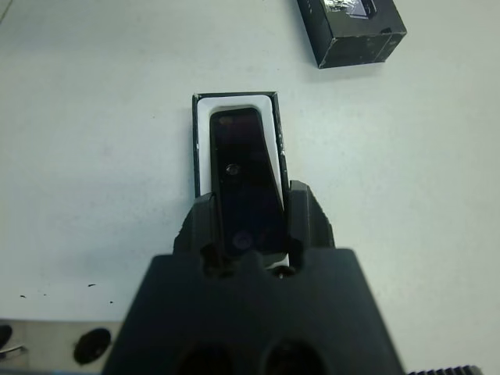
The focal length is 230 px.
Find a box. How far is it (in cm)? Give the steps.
Pixel: (349, 31)
Edge pixels: (309, 34), (403, 24)
Apparent span = √((403 - 309)² + (34 - 24)²) = 95 px
Actual span ≈ 6.2 cm
Depth = focal length · actual span / apparent span = 230 · 6.2 / 95 = 15.0 cm
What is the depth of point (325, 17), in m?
0.148
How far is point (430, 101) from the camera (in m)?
0.171
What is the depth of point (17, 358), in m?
0.108
